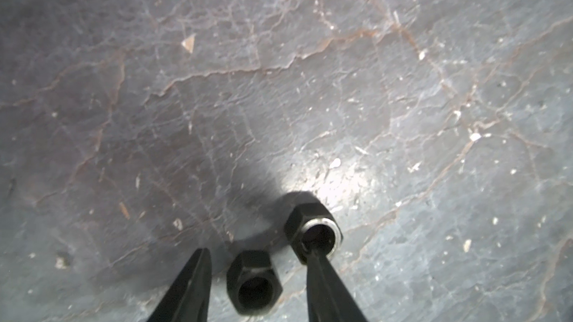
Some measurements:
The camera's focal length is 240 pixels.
vertical offset of the black nut located at (255,287) from the tool axis in the gripper frame? Answer: Down: 1.5 cm.
